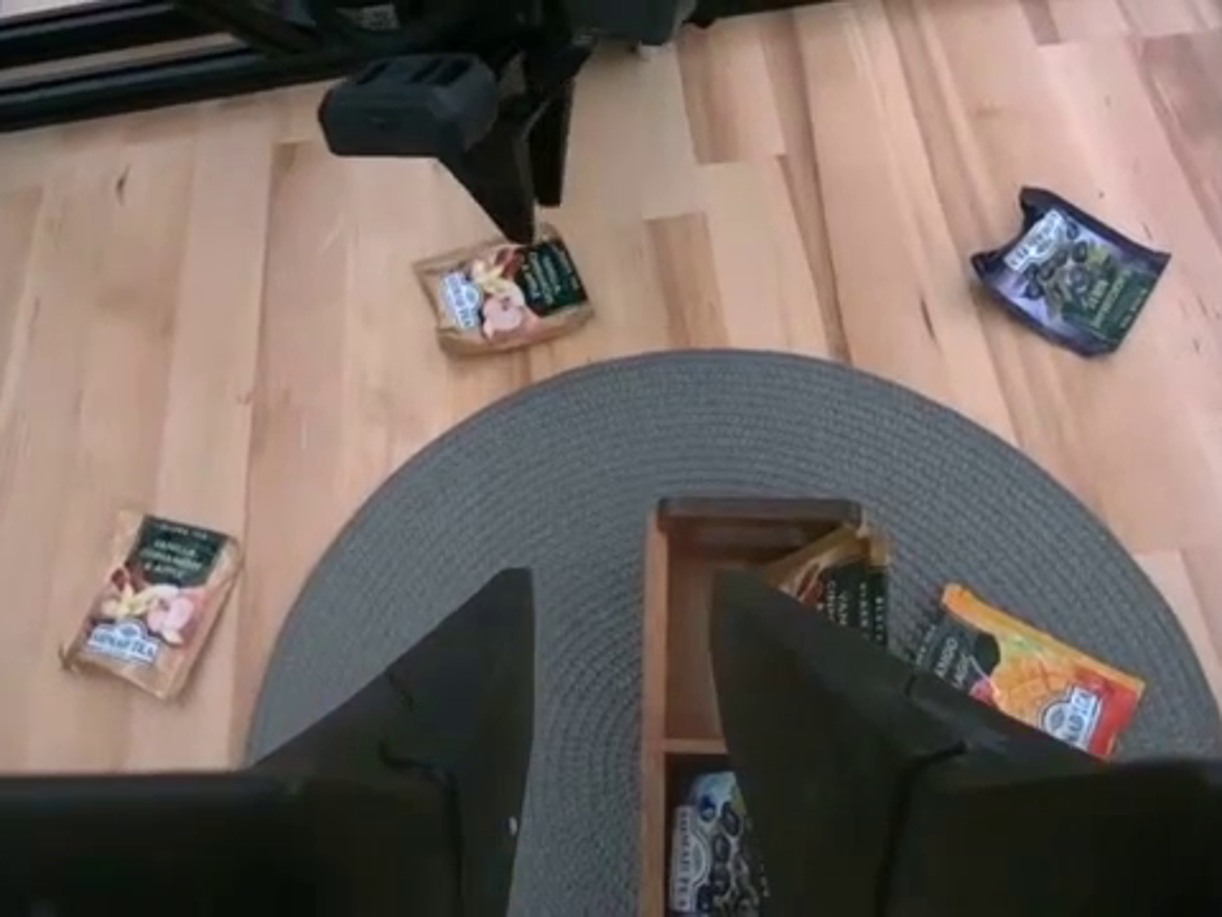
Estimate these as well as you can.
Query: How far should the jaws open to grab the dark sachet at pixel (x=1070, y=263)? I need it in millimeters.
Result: 67 millimeters
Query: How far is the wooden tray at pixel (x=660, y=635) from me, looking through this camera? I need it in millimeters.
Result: 289 millimeters
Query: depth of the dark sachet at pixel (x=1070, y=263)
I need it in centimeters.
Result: 37.0 centimeters
